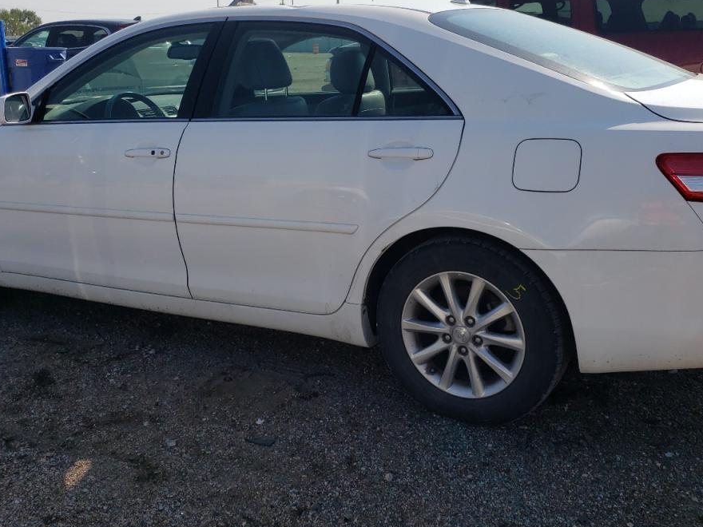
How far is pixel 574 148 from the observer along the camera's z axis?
2745 millimetres

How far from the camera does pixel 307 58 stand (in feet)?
11.4

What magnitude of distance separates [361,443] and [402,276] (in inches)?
26.4

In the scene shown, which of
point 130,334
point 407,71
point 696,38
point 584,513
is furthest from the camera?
point 696,38

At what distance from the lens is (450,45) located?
3090 mm

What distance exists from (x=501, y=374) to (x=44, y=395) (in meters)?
2.02

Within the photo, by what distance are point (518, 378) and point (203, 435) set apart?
1265 mm

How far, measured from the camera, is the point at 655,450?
299cm

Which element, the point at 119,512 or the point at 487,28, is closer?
the point at 119,512

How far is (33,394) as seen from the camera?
3.60 meters

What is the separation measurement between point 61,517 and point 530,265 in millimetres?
1848

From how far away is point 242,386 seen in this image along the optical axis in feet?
11.9

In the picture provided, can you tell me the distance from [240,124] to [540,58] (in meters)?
1.29

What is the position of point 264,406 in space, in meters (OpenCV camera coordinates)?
(-0.37, 0.61, 3.44)

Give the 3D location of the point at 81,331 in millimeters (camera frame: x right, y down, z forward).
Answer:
(-1452, 366, 4317)

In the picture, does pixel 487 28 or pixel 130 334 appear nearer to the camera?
pixel 487 28

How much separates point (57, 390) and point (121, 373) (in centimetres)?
30

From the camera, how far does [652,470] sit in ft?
9.41

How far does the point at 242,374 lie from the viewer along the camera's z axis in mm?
3741

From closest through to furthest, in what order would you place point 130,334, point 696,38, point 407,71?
point 407,71 < point 130,334 < point 696,38

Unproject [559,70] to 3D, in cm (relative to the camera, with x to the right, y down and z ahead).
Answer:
(78, -72, 295)

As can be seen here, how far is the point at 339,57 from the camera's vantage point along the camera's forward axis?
3.35 meters
